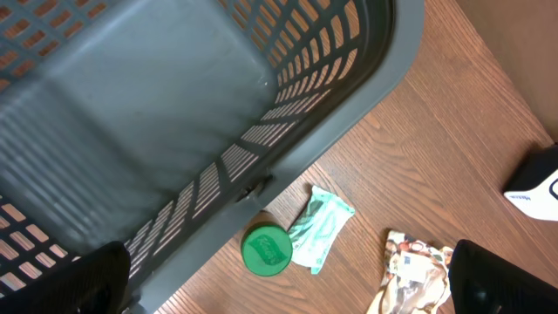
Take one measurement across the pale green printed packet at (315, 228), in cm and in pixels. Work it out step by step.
Physical size: about 12.2 cm
Opposite edges: (295, 262), (336, 195)
Size in pixels = sqrt((336 - 295)^2 + (262 - 195)^2) = 79 px
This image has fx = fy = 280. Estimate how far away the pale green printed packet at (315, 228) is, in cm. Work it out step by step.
Depth = focal length * physical size / size in pixels = 280 * 12.2 / 79 = 43.2 cm
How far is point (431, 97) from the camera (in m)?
0.491
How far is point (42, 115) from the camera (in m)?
0.376
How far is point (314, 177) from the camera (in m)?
0.456
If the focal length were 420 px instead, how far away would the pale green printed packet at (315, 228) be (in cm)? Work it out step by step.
Depth = focal length * physical size / size in pixels = 420 * 12.2 / 79 = 64.9 cm
